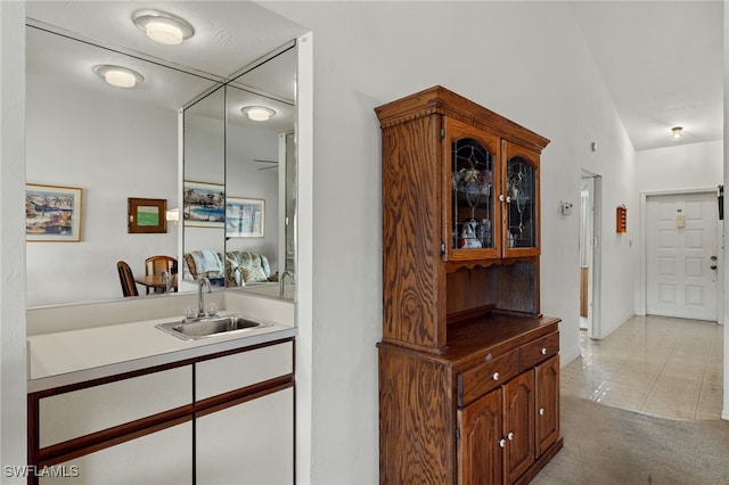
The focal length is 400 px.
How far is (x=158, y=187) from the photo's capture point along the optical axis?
1.92 m

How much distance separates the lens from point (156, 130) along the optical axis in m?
1.92

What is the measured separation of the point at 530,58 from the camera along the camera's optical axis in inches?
131

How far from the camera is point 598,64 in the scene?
4758 mm

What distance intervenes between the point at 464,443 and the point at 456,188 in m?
1.09

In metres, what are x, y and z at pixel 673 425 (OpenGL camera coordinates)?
(2.11, -1.25, -2.74)

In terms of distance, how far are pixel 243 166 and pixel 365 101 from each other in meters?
0.75

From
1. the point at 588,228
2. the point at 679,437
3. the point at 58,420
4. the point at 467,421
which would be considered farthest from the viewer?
the point at 588,228

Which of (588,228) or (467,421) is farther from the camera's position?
(588,228)

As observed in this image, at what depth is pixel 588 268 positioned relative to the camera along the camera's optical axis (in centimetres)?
584

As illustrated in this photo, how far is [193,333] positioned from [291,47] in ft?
4.44

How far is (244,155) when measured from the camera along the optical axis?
2.16 meters

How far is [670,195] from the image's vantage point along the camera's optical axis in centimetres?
626

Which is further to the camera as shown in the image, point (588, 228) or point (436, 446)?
point (588, 228)

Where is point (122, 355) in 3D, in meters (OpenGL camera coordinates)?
(-0.78, -0.37, -1.30)

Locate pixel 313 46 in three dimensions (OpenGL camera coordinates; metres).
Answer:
(-0.21, 0.82, -1.68)

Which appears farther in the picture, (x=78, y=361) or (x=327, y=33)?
(x=327, y=33)

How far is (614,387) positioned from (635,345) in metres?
1.69

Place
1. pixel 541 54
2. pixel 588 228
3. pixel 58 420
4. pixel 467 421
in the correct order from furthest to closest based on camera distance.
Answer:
pixel 588 228
pixel 541 54
pixel 467 421
pixel 58 420

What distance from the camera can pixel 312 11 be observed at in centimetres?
167

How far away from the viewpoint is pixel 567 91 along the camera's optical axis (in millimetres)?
4043

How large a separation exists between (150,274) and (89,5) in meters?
1.09

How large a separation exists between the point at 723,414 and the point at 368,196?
3062 mm
